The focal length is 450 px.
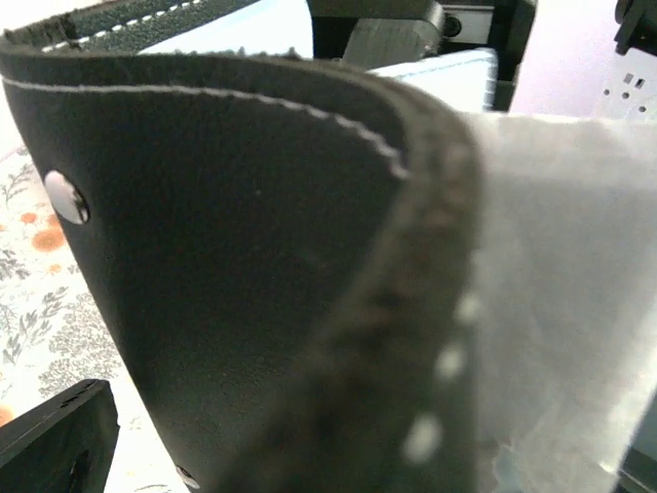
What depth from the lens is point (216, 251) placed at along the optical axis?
6.6cm

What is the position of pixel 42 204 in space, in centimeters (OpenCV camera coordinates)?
(-39.0, -5.7, 57.3)

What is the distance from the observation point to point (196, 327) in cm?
7.7

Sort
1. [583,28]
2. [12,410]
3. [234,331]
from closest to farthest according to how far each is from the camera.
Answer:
[234,331] → [12,410] → [583,28]

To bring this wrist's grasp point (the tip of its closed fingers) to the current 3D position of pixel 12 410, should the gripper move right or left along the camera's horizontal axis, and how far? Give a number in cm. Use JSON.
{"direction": "left", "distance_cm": 28.2}

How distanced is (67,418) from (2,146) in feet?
2.376

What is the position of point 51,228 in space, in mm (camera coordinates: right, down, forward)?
(-359, -23, 547)

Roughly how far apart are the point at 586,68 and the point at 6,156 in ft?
3.013

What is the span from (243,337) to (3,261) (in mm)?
560

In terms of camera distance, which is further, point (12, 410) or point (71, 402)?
point (12, 410)

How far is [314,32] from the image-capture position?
126 millimetres

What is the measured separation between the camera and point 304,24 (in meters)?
0.116

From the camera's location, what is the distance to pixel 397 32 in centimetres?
10.6

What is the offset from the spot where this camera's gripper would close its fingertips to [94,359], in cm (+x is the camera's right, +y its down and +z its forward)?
(-23.2, 8.1, 33.8)

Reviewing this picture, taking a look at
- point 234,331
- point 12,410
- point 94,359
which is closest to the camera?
point 234,331

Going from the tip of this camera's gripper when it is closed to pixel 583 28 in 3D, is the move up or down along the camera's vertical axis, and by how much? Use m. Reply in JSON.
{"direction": "up", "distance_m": 0.367}

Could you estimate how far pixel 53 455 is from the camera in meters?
0.068

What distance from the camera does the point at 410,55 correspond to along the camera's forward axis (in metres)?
0.102

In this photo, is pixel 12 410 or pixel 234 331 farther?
pixel 12 410

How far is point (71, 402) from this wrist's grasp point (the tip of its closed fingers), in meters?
0.045

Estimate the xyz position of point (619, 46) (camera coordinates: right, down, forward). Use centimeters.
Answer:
(25.3, -17.4, 40.5)

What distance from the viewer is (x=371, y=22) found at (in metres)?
0.115

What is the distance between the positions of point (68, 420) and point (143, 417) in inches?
14.85

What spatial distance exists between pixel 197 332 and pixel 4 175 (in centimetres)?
69.4

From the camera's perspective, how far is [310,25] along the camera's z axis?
11.8 centimetres
